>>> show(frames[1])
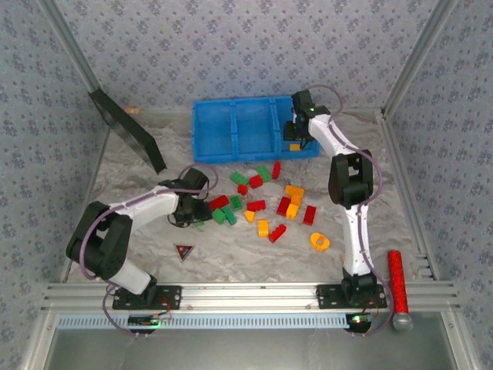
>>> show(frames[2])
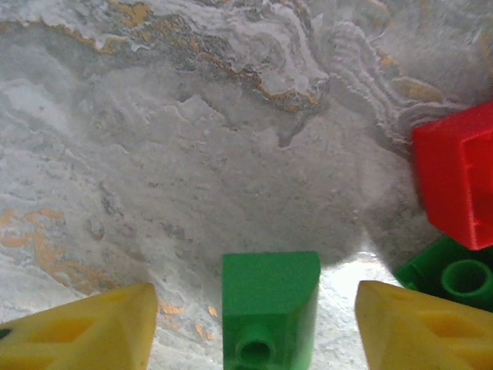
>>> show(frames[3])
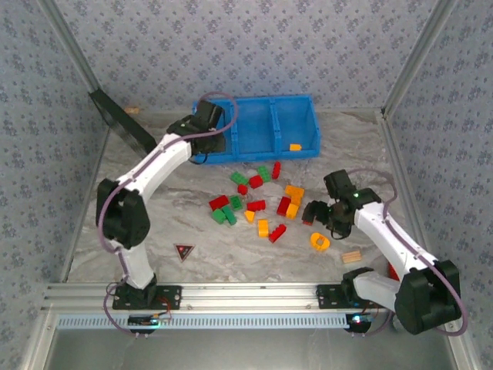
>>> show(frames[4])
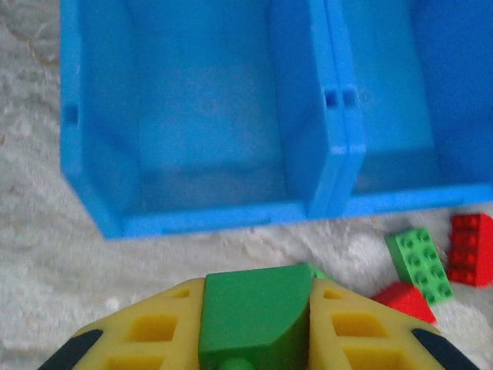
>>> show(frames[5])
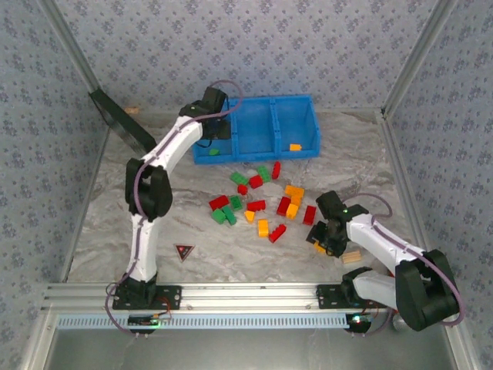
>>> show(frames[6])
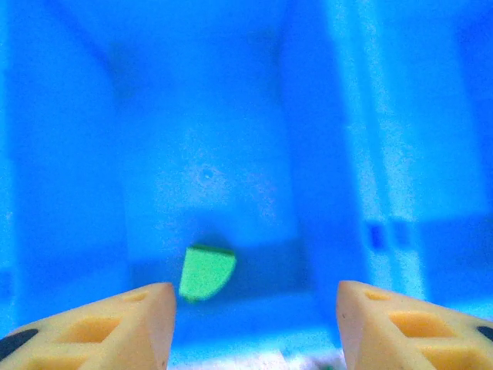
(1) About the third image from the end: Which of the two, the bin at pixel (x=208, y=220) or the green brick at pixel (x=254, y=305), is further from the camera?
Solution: bin
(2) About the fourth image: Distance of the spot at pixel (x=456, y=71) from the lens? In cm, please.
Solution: 25.4
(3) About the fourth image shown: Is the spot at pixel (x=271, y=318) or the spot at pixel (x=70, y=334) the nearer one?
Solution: spot at pixel (x=271, y=318)
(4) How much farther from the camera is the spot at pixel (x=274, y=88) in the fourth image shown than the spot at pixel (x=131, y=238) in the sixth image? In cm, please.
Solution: 6.7
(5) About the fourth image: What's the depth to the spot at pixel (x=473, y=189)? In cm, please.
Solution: 23.1
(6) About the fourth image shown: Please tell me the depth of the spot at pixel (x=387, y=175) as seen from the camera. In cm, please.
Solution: 28.3
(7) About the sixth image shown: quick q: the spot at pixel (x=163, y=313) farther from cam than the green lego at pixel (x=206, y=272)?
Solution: no
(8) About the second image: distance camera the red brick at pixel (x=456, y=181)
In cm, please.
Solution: 7.6
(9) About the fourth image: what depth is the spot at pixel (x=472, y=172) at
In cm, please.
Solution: 24.5
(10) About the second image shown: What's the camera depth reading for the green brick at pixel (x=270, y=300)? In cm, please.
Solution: 7.9
